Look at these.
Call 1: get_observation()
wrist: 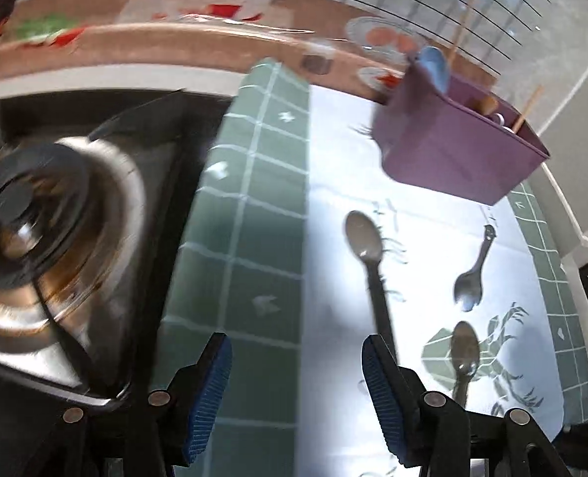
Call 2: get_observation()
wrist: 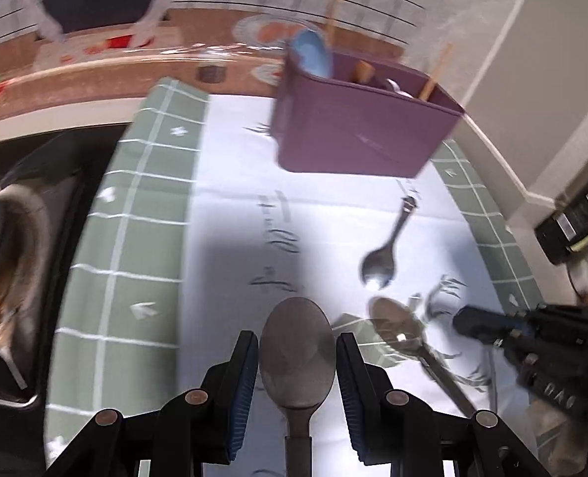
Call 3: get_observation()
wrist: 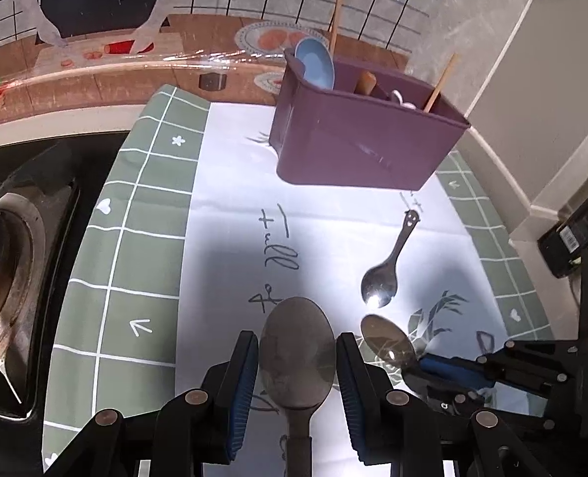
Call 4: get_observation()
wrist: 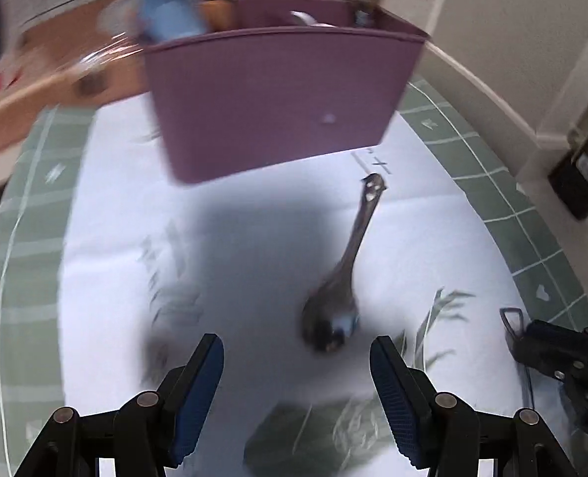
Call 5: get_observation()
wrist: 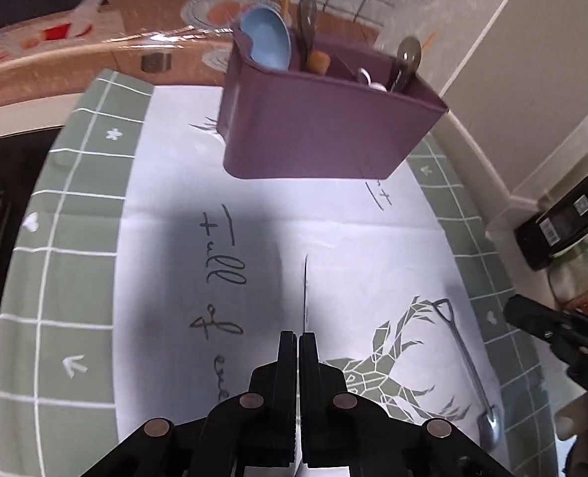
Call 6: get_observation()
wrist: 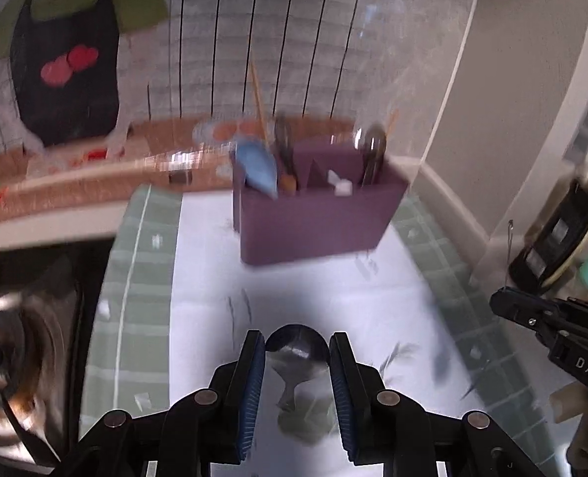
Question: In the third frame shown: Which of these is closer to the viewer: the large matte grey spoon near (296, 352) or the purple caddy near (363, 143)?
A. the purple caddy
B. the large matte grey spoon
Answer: B.

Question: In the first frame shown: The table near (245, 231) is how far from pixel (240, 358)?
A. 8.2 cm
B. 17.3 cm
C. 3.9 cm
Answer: A.

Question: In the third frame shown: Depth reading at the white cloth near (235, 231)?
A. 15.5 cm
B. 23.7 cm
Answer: B.

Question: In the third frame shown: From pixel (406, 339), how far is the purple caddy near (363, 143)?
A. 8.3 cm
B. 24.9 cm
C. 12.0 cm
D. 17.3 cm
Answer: D.

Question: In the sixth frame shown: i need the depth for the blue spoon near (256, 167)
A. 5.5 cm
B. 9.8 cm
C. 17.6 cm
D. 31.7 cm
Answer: D.

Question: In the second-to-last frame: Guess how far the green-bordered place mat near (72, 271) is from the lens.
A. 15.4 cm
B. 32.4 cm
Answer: A.

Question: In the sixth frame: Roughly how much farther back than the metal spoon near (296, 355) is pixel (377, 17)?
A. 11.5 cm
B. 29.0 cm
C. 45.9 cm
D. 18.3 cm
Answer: D.

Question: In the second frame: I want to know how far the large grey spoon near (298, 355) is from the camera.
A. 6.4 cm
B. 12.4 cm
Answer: B.

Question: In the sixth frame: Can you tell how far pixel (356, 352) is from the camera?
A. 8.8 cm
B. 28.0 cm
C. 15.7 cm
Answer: B.

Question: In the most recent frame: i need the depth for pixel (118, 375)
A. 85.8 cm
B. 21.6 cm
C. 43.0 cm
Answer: B.

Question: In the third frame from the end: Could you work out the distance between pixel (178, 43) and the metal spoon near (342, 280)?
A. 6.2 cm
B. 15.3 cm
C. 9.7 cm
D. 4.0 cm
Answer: B.

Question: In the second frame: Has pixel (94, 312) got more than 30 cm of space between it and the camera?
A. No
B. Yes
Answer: A.

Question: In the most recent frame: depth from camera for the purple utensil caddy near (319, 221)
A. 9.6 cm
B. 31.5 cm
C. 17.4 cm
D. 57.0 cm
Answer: B.

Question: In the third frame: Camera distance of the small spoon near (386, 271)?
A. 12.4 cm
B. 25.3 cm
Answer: B.

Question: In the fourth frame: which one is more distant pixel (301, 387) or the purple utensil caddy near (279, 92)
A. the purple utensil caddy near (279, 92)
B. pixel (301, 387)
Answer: A.

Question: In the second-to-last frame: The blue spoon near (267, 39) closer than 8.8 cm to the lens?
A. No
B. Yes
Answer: A.

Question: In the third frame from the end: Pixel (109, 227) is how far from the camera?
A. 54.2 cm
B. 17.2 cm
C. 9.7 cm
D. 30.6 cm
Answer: B.

